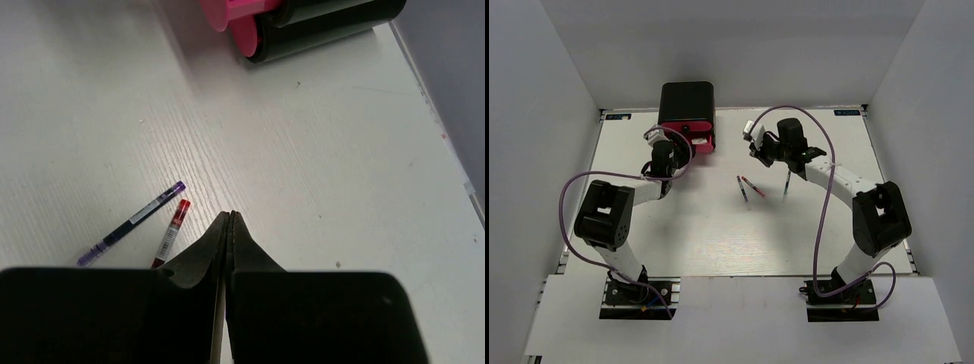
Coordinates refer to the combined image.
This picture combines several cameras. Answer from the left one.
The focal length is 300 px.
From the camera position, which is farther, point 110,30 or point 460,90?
point 460,90

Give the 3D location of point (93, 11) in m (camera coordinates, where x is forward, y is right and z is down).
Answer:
(0.289, -0.147, -0.173)

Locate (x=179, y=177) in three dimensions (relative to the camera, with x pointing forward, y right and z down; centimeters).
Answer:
(28.8, -6.1, -0.9)

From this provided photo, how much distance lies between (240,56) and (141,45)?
10.4cm

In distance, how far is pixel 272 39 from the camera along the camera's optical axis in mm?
282

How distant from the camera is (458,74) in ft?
1.21

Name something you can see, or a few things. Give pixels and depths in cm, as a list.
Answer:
- dark blue pen (132,222): 26.5 cm
- red pen (170,234): 27.2 cm

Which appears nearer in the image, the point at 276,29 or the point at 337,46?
the point at 276,29

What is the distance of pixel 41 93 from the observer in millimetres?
265

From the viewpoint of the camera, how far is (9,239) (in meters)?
0.24

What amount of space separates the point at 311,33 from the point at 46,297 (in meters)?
0.33

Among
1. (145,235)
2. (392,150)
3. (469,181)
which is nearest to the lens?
(145,235)

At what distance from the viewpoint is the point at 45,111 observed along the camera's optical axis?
264 mm

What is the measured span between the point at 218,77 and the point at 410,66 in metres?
0.27

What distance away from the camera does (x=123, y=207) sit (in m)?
0.27

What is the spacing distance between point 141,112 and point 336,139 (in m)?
0.22

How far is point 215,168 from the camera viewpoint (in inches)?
11.77

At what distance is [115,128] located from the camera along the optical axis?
27.8cm
